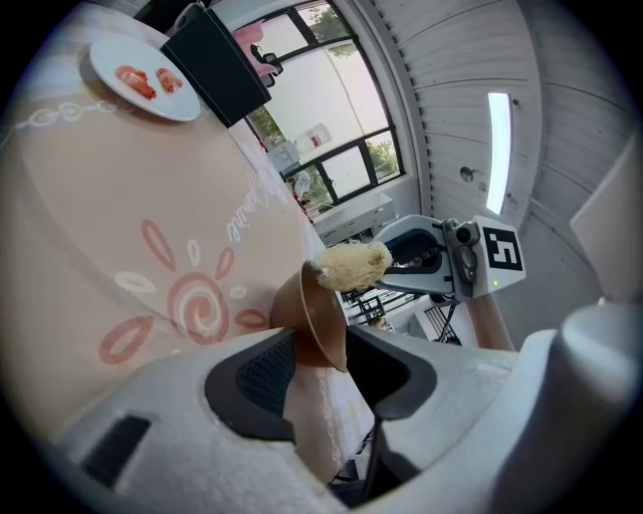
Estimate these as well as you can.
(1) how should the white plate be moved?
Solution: Grip it by the rim and keep it level so the reddish pieces on it don't slide off.
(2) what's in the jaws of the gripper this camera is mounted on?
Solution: a brown bowl
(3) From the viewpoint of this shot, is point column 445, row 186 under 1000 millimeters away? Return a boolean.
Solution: False
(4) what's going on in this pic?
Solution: A gripper holds a brown bowl over a table with a patterned cloth while a second gripper holds a pale yellow, rough-textured clump near it, with a white plate of reddish pieces and a black box further along the table.
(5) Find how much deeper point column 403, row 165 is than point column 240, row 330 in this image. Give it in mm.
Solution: Depth difference is 2550 millimeters.
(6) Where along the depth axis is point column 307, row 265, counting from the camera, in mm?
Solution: Approximately 161 millimeters.
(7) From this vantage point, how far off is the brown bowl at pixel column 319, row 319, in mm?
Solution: Roughly 184 millimeters.
